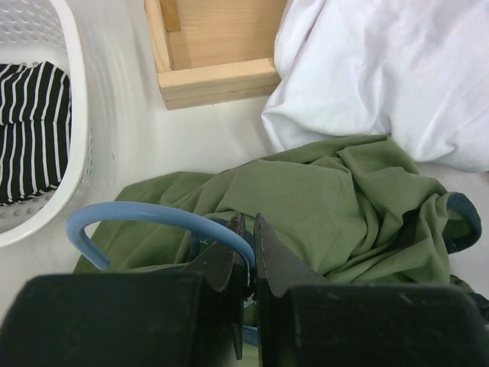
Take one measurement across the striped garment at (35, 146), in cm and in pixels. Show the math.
Actual span ≈ 12.6 cm
Edges: (35, 66), (35, 196)
Span in pixels = 196 - 66 = 130 px
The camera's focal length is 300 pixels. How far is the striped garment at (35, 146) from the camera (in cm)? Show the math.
Distance = focal length * actual span / span in pixels = 300 * 12.6 / 130 = 29.1 cm
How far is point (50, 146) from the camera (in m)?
0.26
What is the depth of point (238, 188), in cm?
23.6
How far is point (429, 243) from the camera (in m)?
0.24
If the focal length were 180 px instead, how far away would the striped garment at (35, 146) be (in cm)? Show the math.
Distance = focal length * actual span / span in pixels = 180 * 12.6 / 130 = 17.4 cm
